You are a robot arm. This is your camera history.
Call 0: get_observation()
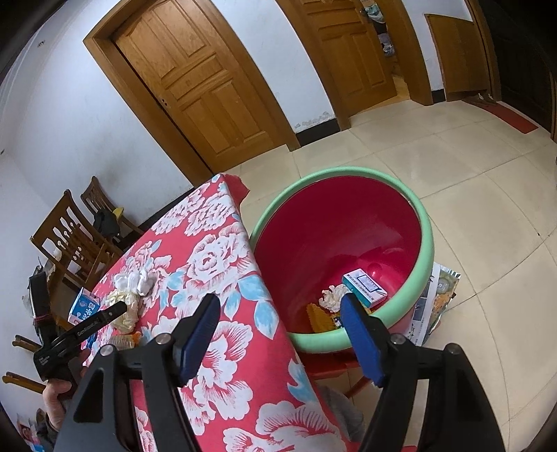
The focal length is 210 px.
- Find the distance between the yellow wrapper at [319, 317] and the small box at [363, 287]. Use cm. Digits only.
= 11.1
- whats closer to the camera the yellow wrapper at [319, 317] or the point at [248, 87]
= yellow wrapper at [319, 317]
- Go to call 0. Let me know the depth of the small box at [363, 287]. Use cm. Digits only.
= 39.3
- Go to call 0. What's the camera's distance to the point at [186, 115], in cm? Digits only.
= 151.8
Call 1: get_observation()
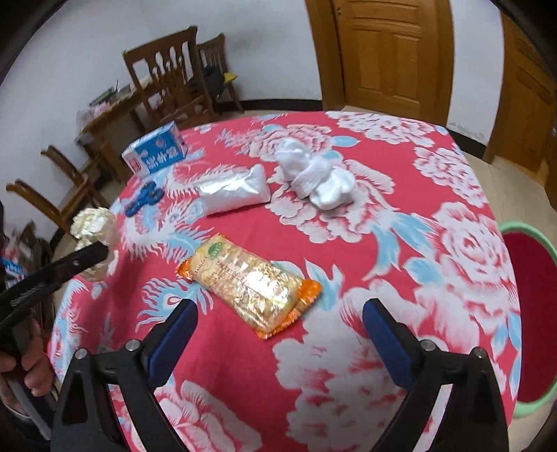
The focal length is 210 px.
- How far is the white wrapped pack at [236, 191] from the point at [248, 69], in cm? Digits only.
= 200.3
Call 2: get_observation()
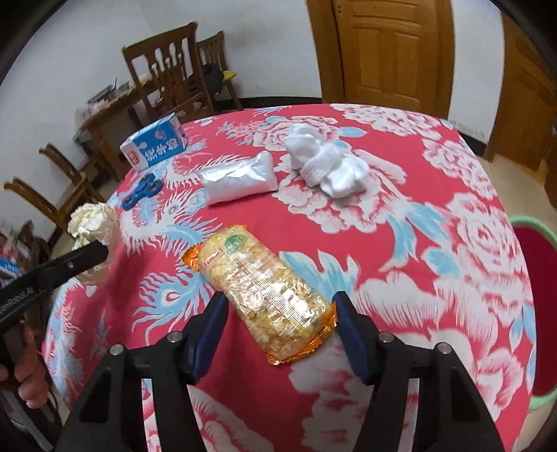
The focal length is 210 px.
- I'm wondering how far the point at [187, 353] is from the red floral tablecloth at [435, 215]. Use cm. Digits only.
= 19.4
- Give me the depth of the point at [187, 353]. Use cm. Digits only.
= 6.7
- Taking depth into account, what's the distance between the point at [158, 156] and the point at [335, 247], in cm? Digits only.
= 32.4
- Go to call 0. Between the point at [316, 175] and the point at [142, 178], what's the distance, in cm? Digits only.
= 194.2
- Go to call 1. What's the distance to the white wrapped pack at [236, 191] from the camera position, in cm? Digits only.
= 19.1
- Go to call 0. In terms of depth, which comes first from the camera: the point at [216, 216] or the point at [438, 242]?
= point at [216, 216]
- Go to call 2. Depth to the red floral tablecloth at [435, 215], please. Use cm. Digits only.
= 14.4
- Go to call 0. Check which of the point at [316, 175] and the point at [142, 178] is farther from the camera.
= point at [142, 178]
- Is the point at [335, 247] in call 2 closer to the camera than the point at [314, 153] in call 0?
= yep
